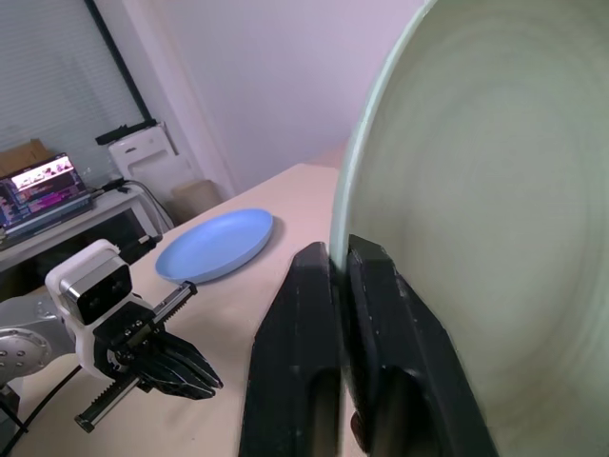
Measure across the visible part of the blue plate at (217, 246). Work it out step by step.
Physical size ~ 19.1 cm
Endpoints: (160, 275), (272, 219)
Size in the image = sqrt((272 - 160)**2 + (275 - 219)**2) = 125 px
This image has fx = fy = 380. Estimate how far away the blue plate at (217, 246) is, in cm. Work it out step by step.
Distance = focal length * physical size / size in the image = 380 * 19.1 / 125 = 58.1 cm
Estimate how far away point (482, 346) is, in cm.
13.5
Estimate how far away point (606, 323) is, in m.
0.156
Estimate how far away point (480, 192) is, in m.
0.130
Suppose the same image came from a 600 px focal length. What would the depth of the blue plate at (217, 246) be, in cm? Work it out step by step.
Distance = focal length * physical size / size in the image = 600 * 19.1 / 125 = 91.7 cm
